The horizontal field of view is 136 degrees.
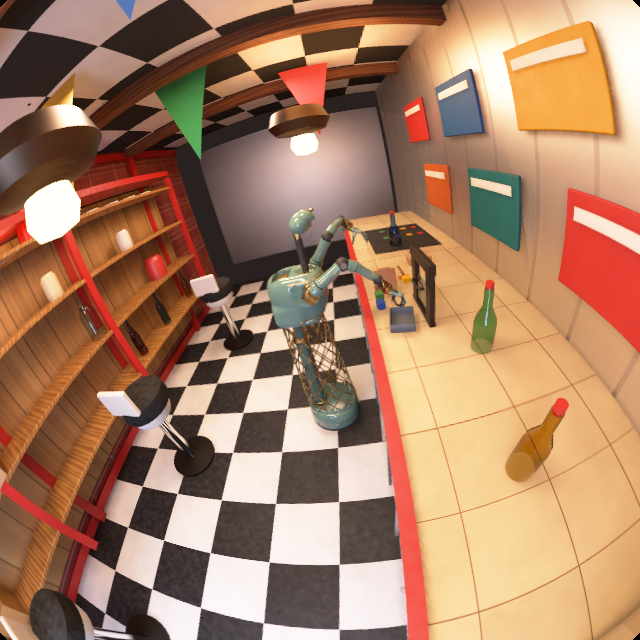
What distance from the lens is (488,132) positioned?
3.777 feet

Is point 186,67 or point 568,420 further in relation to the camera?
point 186,67

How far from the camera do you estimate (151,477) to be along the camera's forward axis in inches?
72.97

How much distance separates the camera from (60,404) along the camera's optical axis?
144.4cm

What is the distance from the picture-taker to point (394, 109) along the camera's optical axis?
8.828 feet

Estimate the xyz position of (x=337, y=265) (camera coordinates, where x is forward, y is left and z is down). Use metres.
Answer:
(1.304, -0.086, -0.268)

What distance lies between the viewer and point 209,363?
3201 millimetres

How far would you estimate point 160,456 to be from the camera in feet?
6.754

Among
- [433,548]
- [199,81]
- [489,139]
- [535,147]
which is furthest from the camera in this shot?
[199,81]

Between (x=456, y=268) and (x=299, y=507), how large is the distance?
2015mm

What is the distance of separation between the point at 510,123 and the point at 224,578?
3212mm

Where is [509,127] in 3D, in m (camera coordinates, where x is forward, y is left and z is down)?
(0.941, -1.032, -1.048)

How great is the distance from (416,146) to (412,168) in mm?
407

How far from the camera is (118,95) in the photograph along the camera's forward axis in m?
1.098

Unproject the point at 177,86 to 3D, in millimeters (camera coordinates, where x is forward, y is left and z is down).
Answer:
(1284, 1075, -1762)

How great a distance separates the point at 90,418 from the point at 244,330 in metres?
2.312

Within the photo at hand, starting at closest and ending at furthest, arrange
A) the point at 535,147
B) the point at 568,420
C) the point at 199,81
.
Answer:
the point at 568,420
the point at 535,147
the point at 199,81

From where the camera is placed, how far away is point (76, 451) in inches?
55.21

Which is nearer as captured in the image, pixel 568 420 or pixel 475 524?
pixel 475 524

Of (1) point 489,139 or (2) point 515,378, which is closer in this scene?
(2) point 515,378

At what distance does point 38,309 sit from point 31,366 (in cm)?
48.0

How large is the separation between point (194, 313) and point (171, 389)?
1.431m

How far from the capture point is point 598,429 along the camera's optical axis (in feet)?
1.780
